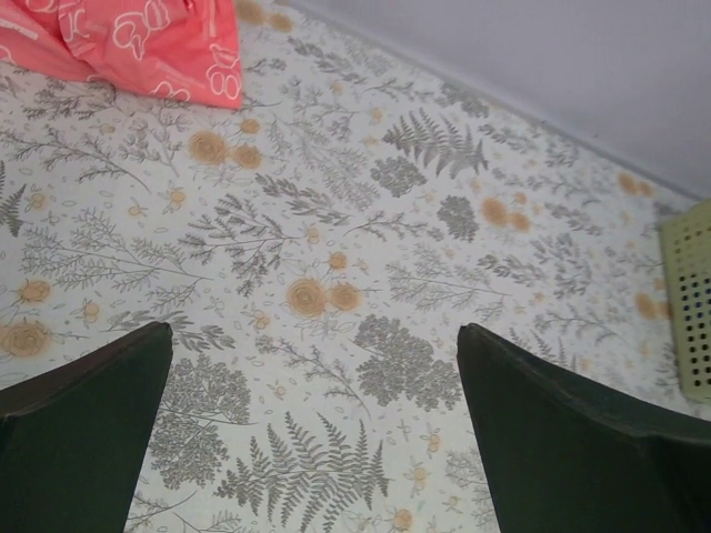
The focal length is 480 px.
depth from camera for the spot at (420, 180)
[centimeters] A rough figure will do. 59
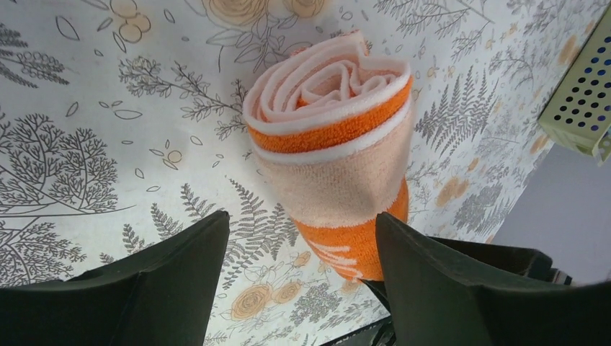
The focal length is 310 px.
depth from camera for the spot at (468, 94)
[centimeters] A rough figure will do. 32
